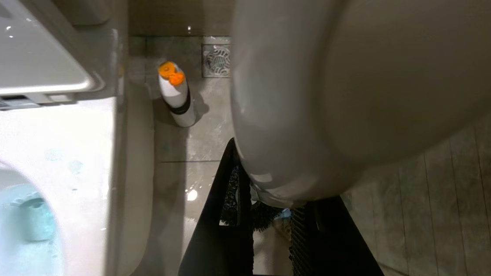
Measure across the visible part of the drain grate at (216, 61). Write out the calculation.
Actual size ≈ 9.7 cm
Edges: (216, 44), (216, 77)
Size in the image = 77 - 44 = 33 px
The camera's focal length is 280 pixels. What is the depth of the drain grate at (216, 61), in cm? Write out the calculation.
Distance = focal length · actual size / size in the image = 280 · 9.7 / 33 = 82.3 cm
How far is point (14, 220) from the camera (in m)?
0.492
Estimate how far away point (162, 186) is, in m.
0.739
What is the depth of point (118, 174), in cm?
35.8
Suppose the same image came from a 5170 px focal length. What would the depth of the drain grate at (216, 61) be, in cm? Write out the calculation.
Distance = focal length · actual size / size in the image = 5170 · 9.7 / 33 = 1519.7 cm
